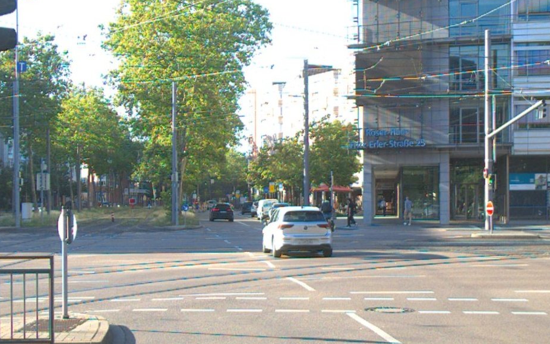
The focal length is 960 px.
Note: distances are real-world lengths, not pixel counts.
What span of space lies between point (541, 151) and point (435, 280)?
43635 mm

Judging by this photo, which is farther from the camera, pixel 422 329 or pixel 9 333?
pixel 422 329

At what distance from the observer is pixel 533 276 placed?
65.5 ft

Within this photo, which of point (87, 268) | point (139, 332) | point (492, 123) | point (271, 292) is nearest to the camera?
point (139, 332)

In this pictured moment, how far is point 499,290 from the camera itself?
17.2m

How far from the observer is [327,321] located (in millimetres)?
12727

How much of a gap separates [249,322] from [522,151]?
50826mm

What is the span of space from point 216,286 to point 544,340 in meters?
8.44

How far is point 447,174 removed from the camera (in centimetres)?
6288

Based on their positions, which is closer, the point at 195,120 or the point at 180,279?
the point at 180,279

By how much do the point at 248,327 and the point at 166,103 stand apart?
57.4 meters

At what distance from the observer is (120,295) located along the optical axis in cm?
1676

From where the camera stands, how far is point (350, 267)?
23126 mm

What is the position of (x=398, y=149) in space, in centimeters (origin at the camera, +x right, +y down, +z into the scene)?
(827, -142, 6406)

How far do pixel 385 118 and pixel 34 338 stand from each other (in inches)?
2191

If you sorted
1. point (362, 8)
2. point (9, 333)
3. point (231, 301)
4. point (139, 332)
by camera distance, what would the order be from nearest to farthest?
point (9, 333)
point (139, 332)
point (231, 301)
point (362, 8)

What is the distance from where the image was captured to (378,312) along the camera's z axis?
13734 millimetres

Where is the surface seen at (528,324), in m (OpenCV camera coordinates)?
(3.33, 1.91, 12.52)

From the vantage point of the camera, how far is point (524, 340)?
1112 centimetres

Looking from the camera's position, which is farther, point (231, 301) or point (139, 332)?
point (231, 301)

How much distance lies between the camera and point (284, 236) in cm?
2721

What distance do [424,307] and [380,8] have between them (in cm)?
5209

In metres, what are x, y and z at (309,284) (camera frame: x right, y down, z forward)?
(0.67, 2.07, 18.49)
